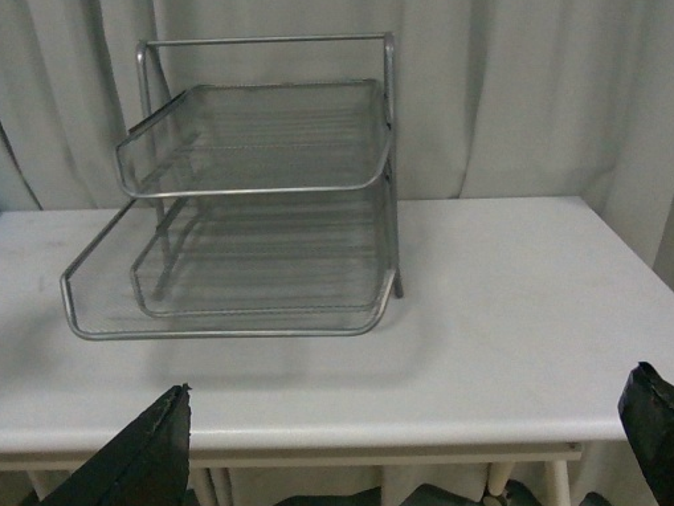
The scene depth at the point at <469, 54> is 0.712 metres.
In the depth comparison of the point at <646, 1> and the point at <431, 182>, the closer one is the point at <646, 1>.
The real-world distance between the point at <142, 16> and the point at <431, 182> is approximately 0.445 metres.
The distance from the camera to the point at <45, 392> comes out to 0.481 metres.
